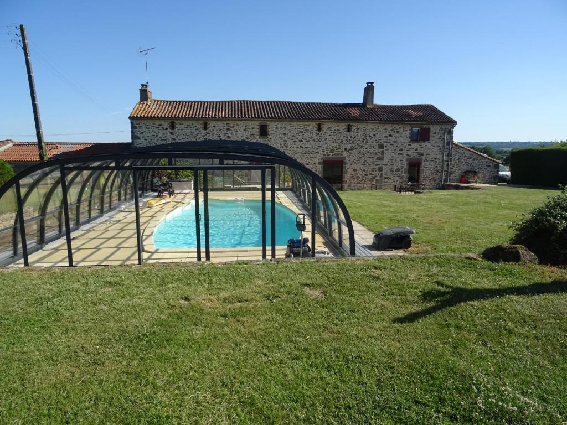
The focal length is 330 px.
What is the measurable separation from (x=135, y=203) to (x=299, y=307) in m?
3.78

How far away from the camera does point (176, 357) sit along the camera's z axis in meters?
3.18

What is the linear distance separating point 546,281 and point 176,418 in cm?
528

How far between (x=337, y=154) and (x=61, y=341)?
64.4ft

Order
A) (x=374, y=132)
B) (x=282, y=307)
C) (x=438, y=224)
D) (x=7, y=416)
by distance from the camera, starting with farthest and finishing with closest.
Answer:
1. (x=374, y=132)
2. (x=438, y=224)
3. (x=282, y=307)
4. (x=7, y=416)

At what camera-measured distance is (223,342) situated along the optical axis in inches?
135

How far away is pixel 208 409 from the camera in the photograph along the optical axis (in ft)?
8.48

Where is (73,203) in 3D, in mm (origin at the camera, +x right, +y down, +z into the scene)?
(-5890, -256, 9305)

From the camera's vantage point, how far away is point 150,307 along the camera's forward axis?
419cm

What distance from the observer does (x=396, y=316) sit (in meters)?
3.94

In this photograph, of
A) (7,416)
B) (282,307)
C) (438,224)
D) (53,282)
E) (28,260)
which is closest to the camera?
(7,416)

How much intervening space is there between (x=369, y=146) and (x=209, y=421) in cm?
2111

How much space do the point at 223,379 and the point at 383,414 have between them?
1341 mm

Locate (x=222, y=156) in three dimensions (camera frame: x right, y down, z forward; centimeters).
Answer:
(-121, -112, 661)

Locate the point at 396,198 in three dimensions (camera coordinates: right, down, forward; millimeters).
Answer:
(5437, -655, 16016)

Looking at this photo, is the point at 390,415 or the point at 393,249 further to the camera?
the point at 393,249

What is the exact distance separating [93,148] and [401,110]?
67.6 feet

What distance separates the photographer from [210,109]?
2072 cm

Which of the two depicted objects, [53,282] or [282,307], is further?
[53,282]

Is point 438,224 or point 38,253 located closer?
point 38,253

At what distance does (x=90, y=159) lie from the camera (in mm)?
6383

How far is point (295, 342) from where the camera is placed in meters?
3.45

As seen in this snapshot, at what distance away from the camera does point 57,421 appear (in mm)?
2471
